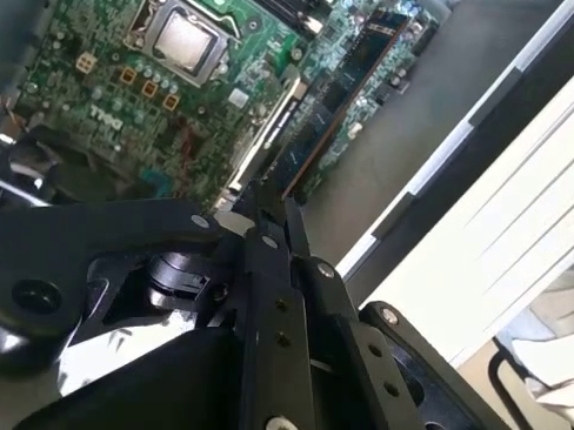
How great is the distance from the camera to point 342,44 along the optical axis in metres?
0.363

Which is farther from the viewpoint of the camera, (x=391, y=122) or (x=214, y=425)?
(x=391, y=122)

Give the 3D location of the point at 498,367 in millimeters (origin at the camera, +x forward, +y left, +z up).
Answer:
(1032, -460, -333)

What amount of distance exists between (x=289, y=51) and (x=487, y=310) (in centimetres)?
35.9

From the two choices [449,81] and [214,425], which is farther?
[449,81]

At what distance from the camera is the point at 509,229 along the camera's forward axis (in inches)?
18.80

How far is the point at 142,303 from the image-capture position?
0.101 m

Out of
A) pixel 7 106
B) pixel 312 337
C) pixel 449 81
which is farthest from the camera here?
pixel 7 106

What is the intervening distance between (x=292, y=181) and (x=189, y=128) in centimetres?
23.9

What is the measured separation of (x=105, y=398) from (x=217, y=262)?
0.051m

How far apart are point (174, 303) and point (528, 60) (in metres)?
0.211

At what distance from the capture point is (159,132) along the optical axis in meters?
0.376

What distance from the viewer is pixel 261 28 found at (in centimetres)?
35.1

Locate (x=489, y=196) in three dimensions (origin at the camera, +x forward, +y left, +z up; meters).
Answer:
(0.454, -0.192, 0.017)

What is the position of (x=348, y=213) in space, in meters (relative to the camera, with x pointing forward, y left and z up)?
(0.348, -0.045, 0.001)

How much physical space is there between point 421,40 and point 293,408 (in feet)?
1.163

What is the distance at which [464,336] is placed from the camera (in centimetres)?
53.8

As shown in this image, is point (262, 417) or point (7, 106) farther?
point (7, 106)

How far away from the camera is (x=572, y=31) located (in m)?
0.224

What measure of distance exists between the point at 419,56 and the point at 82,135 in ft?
0.895

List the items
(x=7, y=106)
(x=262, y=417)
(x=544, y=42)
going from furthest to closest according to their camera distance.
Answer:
(x=7, y=106), (x=544, y=42), (x=262, y=417)

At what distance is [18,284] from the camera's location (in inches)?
2.63

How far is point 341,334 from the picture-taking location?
0.093m
